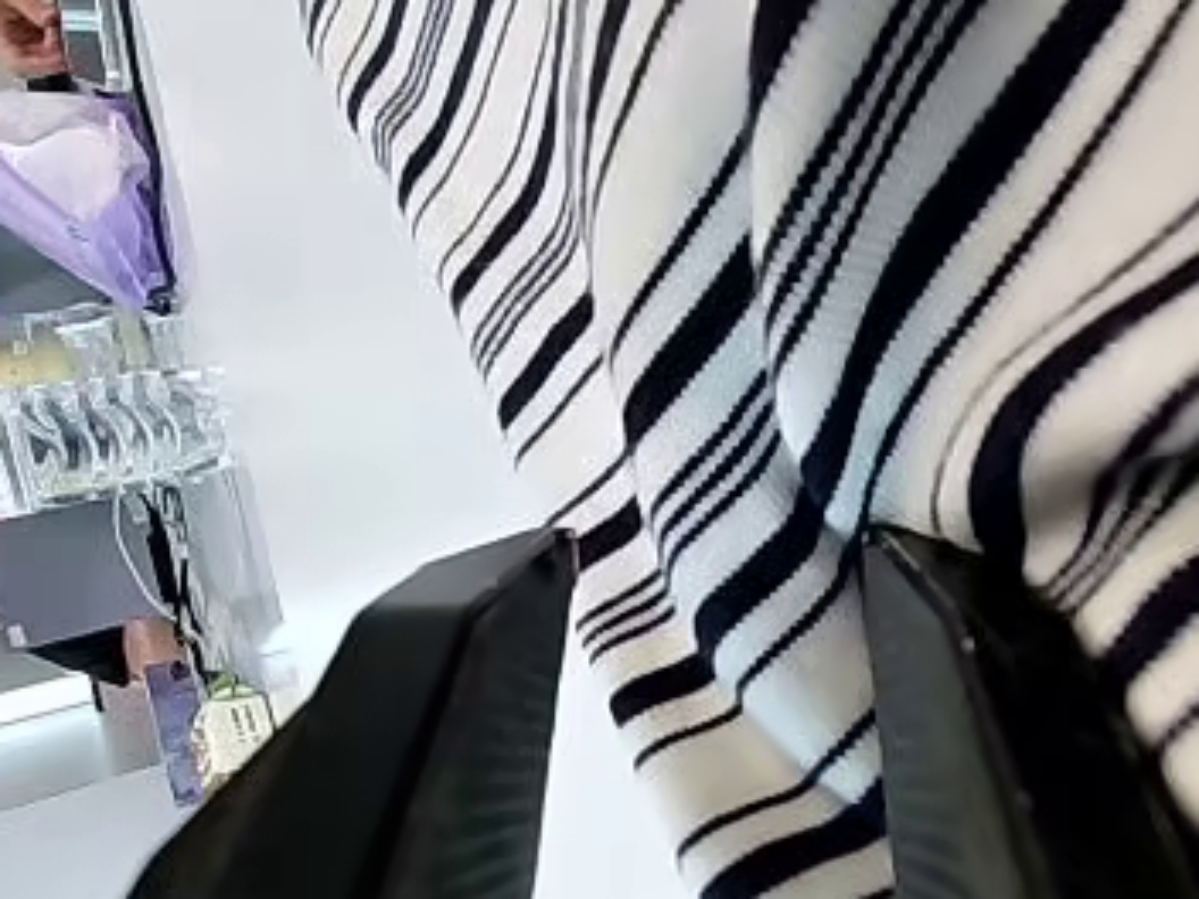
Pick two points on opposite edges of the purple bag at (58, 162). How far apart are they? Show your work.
Physical span ≈ 9.8 cm
Edge pixels: (56, 94), (63, 268)
Span in the image = sqrt((63 - 56)^2 + (268 - 94)^2) = 174 px
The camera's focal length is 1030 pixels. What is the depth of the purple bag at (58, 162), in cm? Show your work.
Depth = focal length * physical span / span in the image = 1030 * 9.8 / 174 = 58.0 cm
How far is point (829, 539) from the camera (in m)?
0.10
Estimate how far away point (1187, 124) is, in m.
0.06
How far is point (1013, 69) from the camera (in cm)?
6.9
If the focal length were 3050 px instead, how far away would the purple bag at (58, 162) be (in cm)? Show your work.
Depth = focal length * physical span / span in the image = 3050 * 9.8 / 174 = 171.8 cm
